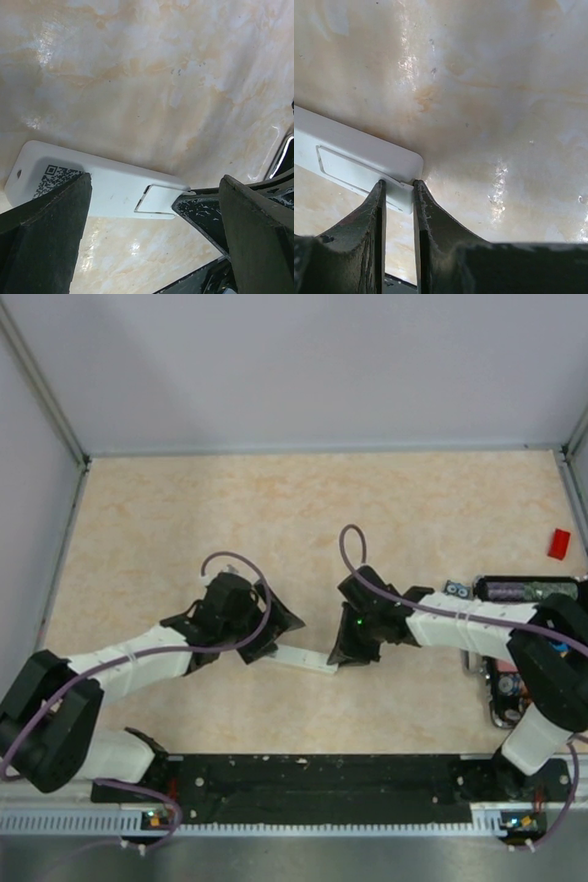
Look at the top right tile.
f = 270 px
Input: From this vantage point, how far off is the remote control near (314, 141)?
A: 28cm B: 14cm C: 101cm D: 53cm
Output: B
Input: From this vantage point, how far off is the point at (536, 273)?
A: 6cm B: 12cm C: 3cm
Output: C
Input: From this vantage point, how far off is the point at (345, 84)?
A: 30cm B: 14cm
Output: B
Input: From this vantage point, how far off is the point at (354, 121)?
A: 9cm B: 15cm
Output: B
Input: From this vantage point, how far off is the point at (435, 138)?
A: 30cm B: 14cm
Output: B
